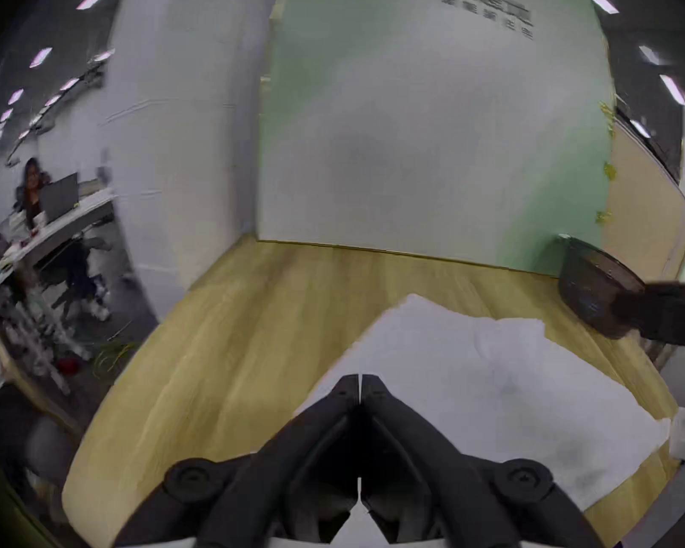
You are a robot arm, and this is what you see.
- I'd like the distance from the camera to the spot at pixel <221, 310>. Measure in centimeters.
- 37.8cm.
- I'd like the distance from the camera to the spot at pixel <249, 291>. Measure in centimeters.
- 43.2cm.
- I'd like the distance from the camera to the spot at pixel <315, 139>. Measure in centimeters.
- 51.0cm.
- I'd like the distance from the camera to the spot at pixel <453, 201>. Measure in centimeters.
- 55.5cm.
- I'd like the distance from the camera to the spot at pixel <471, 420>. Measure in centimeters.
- 23.5cm.
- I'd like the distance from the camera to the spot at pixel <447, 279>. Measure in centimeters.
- 53.4cm.
